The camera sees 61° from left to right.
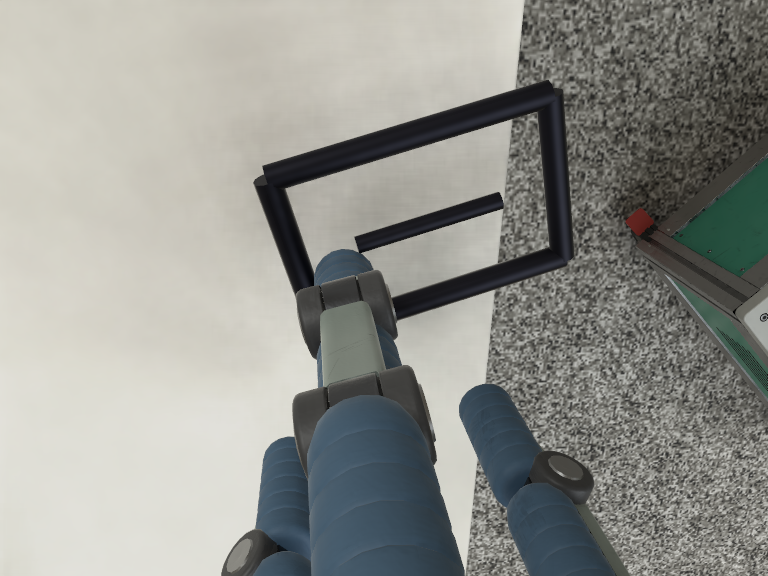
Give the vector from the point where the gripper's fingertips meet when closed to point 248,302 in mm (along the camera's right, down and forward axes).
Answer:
(-42, -27, 34)

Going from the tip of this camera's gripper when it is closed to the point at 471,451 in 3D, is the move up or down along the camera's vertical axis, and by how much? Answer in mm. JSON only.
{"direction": "down", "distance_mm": 28}

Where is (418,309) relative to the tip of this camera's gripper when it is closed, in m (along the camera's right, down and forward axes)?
(0.011, -0.026, 0.008)

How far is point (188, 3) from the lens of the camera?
0.173 metres

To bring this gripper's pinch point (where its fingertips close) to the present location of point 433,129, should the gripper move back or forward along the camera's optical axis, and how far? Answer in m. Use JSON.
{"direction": "back", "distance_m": 0.019}

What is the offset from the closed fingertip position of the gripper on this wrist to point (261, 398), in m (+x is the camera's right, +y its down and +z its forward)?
(-0.040, 0.006, 0.048)

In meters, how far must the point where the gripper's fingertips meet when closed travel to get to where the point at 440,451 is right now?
0.074

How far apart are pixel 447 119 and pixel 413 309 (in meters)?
0.053

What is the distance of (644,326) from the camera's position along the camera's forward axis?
1.117 m

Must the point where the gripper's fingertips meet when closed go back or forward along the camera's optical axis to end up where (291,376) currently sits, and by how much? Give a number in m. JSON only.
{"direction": "forward", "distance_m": 0.046}

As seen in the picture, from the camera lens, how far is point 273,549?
152 mm

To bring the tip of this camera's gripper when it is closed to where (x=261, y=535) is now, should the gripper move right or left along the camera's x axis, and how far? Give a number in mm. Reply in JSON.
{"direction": "left", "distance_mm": 28}

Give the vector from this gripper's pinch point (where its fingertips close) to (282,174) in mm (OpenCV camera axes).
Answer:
(-22, -59, -21)

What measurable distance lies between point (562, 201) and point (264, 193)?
7.8 cm

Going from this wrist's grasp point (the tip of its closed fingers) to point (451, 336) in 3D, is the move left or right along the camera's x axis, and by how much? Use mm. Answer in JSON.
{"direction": "right", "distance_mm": 24}

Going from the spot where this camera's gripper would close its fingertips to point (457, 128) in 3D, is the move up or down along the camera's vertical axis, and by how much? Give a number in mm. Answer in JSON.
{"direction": "up", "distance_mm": 70}

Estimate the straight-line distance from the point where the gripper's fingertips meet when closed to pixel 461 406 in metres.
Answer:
0.028

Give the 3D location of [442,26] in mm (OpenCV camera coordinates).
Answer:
(16, -74, 183)

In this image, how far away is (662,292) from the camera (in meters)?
1.096

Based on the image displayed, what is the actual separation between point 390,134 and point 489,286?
2.11 inches
